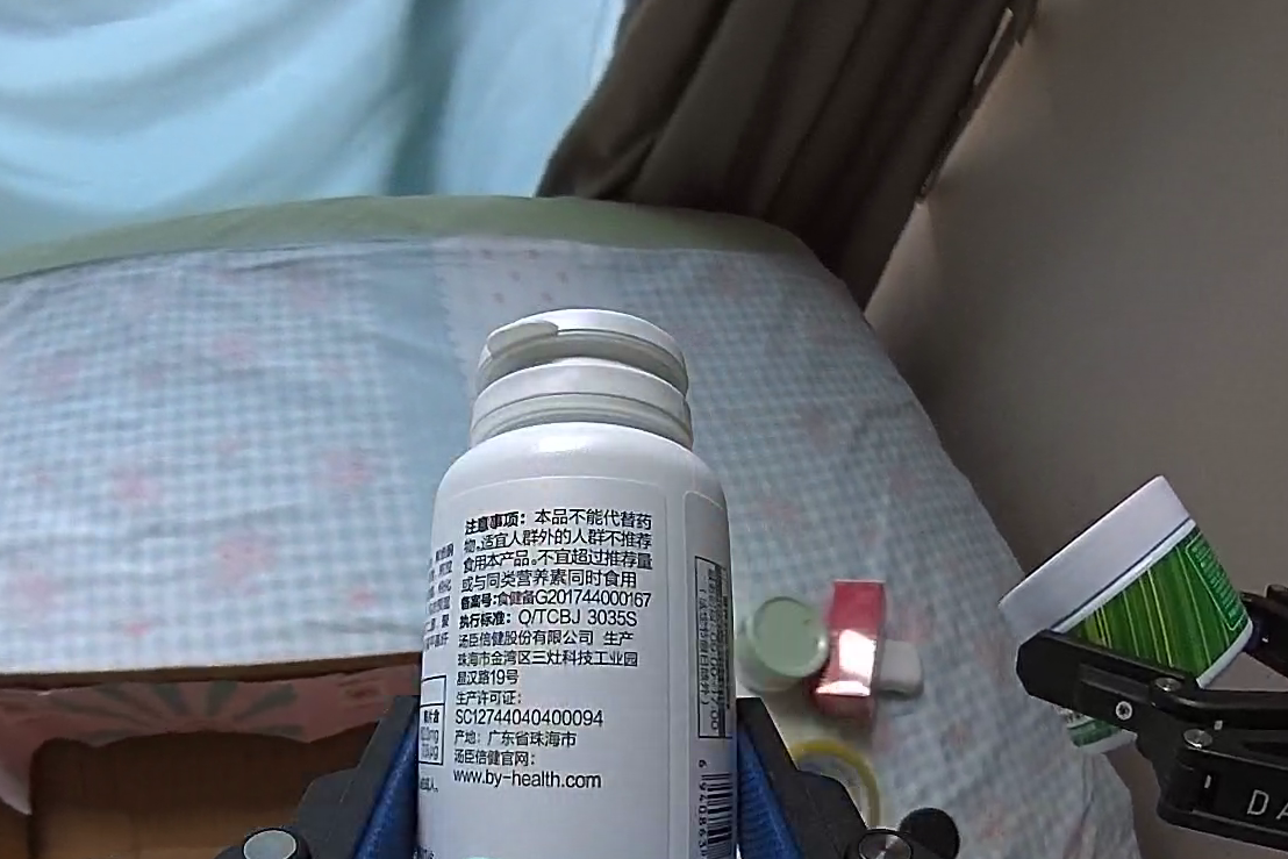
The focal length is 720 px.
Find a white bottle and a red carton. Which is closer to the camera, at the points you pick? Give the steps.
White bottle: at (580, 706), depth ≈ 8.7 cm
Red carton: at (856, 653), depth ≈ 50.6 cm
Depths: 8.7 < 50.6
Closer: white bottle
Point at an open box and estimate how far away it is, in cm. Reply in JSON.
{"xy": [138, 810], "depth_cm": 36.4}
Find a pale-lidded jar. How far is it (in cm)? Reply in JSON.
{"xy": [784, 642], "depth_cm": 50.4}
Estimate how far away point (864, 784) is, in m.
0.461
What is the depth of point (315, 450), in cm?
52.9
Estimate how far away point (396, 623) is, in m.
0.478
